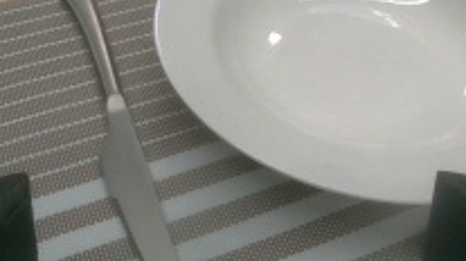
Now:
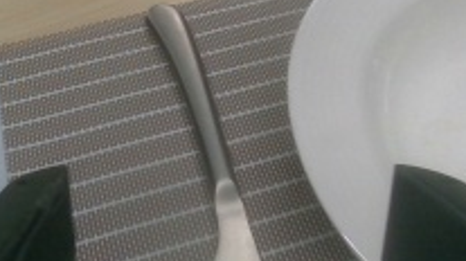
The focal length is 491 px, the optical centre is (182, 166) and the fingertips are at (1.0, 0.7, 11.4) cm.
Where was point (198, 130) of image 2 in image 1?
[95, 64]
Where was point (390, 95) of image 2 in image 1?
[237, 34]
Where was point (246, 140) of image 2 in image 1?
[134, 71]
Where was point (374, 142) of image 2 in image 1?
[223, 64]
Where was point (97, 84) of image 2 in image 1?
[19, 39]
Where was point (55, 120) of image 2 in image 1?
out of view
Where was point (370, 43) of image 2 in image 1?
out of view
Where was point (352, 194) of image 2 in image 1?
[210, 100]
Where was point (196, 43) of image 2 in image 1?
[99, 9]
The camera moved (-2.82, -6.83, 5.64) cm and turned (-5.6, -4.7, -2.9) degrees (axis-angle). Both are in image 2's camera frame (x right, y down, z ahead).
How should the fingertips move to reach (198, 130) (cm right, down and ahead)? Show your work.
In image 1: (95, 64)
Lens distortion: small
Without the rotation = (95, 64) rotated by (5.6, 4.7, 2.9) degrees = (141, 11)
Disparity in y = 11 - 130 = -119 px
Pixels from centre = 11 - 166 = -155 px
Depth = (focal length * move down - pixels from centre * move ahead) / disparity = (491 * (-6.83) - (-155) * 5.64) / (-119) = (-3353.53 - (-874.2)) / (-119) = -2479.33 / (-119) = 20.8 cm
Right of the camera = (x - centre x) * depth / focal length = (198 - 182) * 20.8 / 491 = 0.7 cm
Down from the camera = (y - centre y) * depth / focal length = (130 - 166) * 20.8 / 491 = -1.5 cm
Offset = (right, down, depth) - fingertips = (0.7, -1.5, 20.8) - (1.0, 0.7, 11.4) = (-0.3, -2.2, 9.4) cm
Between the fingers? no
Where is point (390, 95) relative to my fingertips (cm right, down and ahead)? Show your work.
In image 1: (237, 34)
Lens distortion: small
Without the rotation = (237, 34) rotated by (5.6, 4.7, 2.9) degrees = (289, -17)
Disparity in y = -17 - 95 = -112 px
Pixels from centre = -17 - 166 = -183 px
Depth = (focal length * move down - pixels from centre * move ahead) / disparity = (491 * (-6.83) - (-183) * 5.64) / (-112) = (-3353.53 - (-1032.12)) / (-112) = -2321.41 / (-112) = 20.7 cm
Right of the camera = (x - centre x) * depth / focal length = (390 - 182) * 20.7 / 491 = 8.8 cm
Down from the camera = (y - centre y) * depth / focal length = (95 - 166) * 20.7 / 491 = -3.0 cm
Offset = (right, down, depth) - fingertips = (8.8, -3.0, 20.7) - (1.0, 0.7, 11.4) = (7.8, -3.7, 9.3) cm
Between the fingers? no
